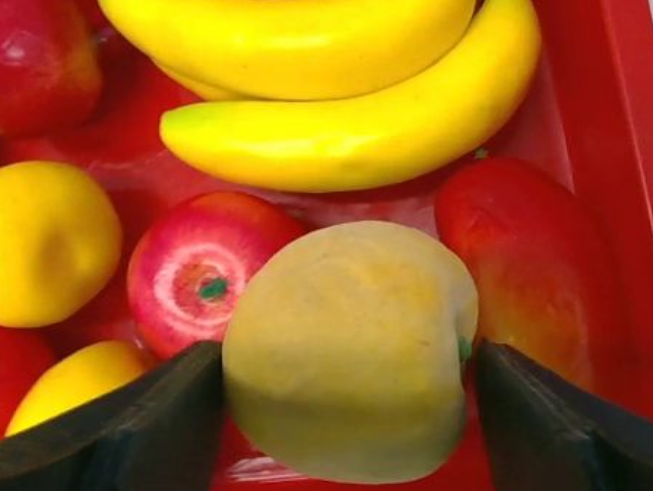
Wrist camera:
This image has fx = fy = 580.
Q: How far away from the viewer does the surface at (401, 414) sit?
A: approximately 4.6 in
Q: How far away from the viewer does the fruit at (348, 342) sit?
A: approximately 4.7 in
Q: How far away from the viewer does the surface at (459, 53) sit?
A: approximately 8.4 in
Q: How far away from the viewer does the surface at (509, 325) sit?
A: approximately 7.7 in
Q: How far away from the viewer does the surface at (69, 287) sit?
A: approximately 10.0 in
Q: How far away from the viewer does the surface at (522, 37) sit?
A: approximately 8.4 in
